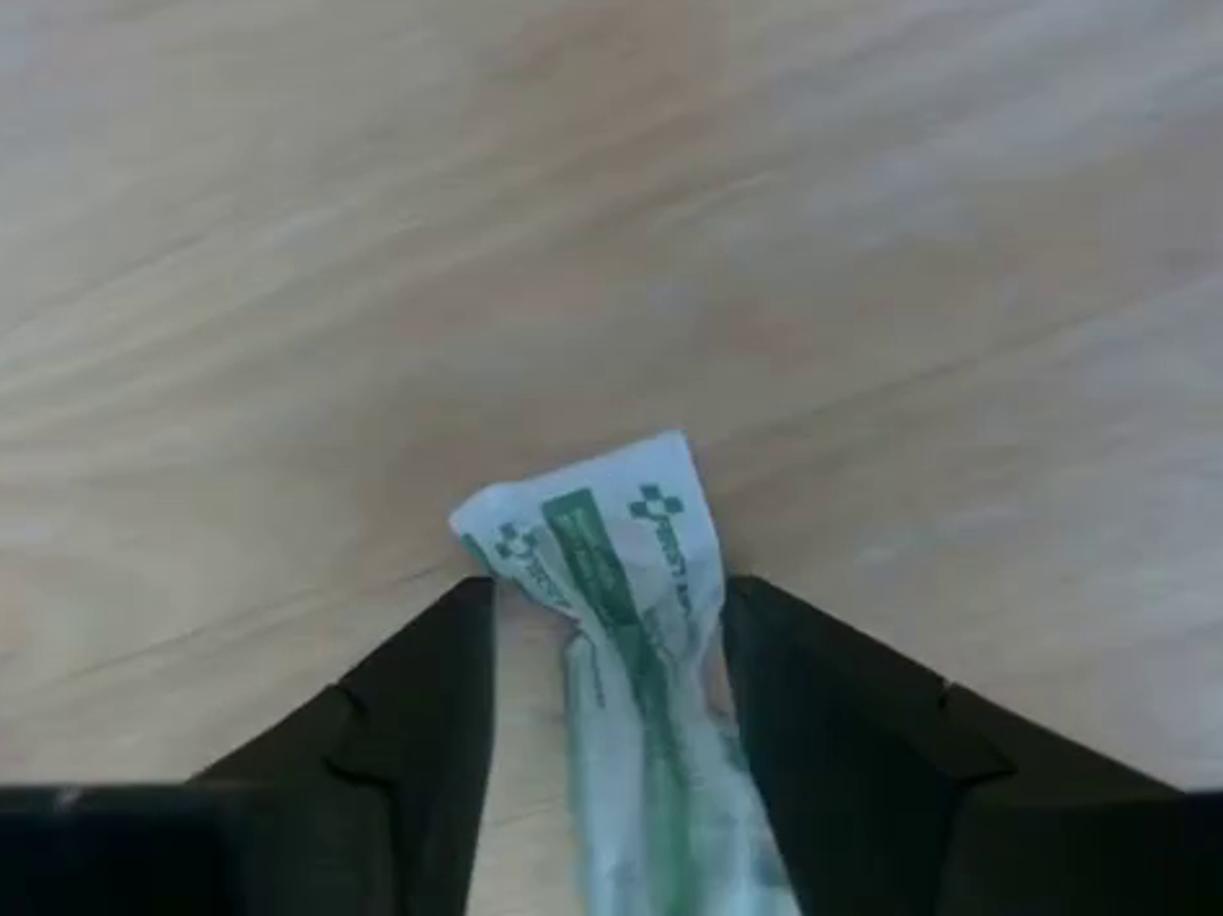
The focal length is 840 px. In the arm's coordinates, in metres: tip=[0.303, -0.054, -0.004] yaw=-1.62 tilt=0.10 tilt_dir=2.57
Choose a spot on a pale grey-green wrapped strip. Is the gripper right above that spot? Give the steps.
Pale grey-green wrapped strip: at (619, 567)
Where the gripper would land: (606, 604)
Offset right in the image ≈ 0.001 m
Offset up in the image ≈ 0.008 m
Image right, in the arm's axes = (cos(yaw), sin(yaw)) = (cos(-1.62), sin(-1.62)) = (-0.049, -0.999)
Image up, in the arm's axes = (-sin(yaw), cos(yaw)) = (0.999, -0.049)
Move = offset right * image right + offset up * image up = 0.001 * (-0.049, -0.999) + 0.008 * (0.999, -0.049) = (0.008, -0.001) m
Goal = tip + move = (0.303, -0.054) + (0.008, -0.001) = (0.311, -0.055) m
Length of the move = sqrt(0.008^2 + (-0.001)^2) = 0.008 m
Lined up (within 0.02 m)? 0.008 < 0.02, so yes
